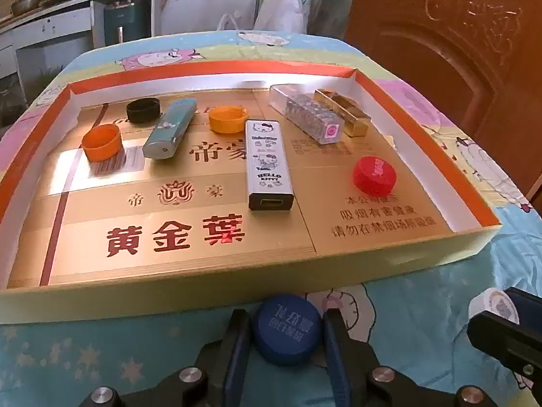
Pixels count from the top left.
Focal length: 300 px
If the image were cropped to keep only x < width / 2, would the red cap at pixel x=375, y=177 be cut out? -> yes
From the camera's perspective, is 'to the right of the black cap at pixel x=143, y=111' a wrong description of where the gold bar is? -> no
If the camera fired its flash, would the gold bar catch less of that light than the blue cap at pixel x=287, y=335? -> yes
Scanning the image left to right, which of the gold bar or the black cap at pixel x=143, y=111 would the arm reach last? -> the gold bar
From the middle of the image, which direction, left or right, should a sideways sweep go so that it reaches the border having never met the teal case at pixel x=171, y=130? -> right
